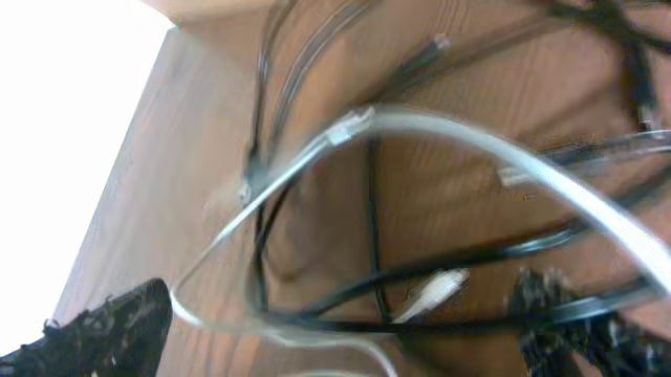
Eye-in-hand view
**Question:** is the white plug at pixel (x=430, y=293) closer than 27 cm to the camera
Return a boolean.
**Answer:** True

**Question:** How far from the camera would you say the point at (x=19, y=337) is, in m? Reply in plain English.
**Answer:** The depth of the point at (x=19, y=337) is 0.400 m.

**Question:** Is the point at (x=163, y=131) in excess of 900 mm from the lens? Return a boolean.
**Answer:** False

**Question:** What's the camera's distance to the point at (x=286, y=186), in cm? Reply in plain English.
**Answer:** Measured from the camera, the point at (x=286, y=186) is 23.9 cm away.

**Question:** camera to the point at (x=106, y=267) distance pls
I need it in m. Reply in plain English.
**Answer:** The distance between the lens and the point at (x=106, y=267) is 0.381 m.

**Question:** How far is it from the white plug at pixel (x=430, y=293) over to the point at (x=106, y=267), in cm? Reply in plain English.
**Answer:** Between the white plug at pixel (x=430, y=293) and the point at (x=106, y=267), the distance is 37.6 cm.

